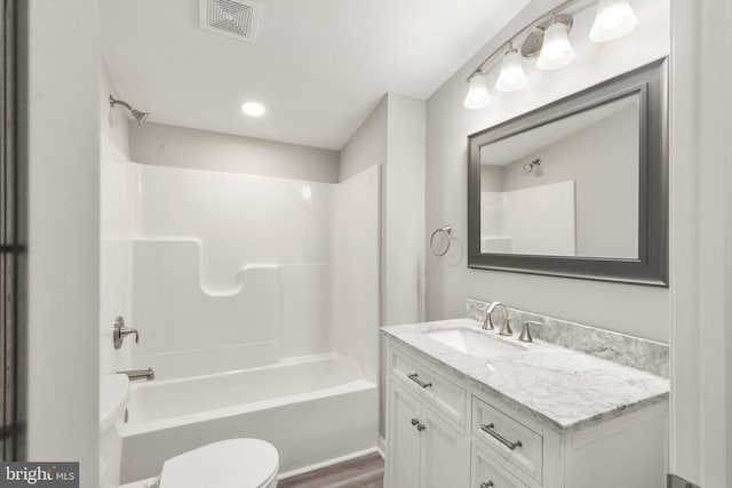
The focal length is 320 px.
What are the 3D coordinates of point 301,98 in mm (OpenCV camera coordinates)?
(-448, -1008, 2240)

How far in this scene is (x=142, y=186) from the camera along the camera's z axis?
236cm

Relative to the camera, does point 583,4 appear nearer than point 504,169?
Yes

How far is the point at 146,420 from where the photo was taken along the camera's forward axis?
2.17 m

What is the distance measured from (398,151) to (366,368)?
153cm

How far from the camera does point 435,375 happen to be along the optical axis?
4.11 ft

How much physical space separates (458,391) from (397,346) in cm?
45

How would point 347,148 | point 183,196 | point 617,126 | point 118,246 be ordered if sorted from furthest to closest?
point 347,148, point 183,196, point 118,246, point 617,126

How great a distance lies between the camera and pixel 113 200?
1.91 m

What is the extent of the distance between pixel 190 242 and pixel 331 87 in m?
1.55

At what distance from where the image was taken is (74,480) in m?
0.40

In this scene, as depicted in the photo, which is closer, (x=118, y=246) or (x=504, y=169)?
(x=504, y=169)

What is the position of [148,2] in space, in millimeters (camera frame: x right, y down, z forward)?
(-992, -1099, 1471)

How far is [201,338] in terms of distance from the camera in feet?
8.18

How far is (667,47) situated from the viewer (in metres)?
1.05

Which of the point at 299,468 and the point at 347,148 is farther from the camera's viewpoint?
the point at 347,148

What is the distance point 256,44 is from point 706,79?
6.30 ft

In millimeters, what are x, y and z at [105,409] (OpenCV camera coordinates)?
(-749, 478, 930)

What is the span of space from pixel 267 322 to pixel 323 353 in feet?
1.94

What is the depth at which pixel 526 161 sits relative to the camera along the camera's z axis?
5.15ft

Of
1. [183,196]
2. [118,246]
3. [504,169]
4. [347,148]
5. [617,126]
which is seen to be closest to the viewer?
[617,126]

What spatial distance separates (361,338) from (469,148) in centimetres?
149

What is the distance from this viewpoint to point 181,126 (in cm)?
253
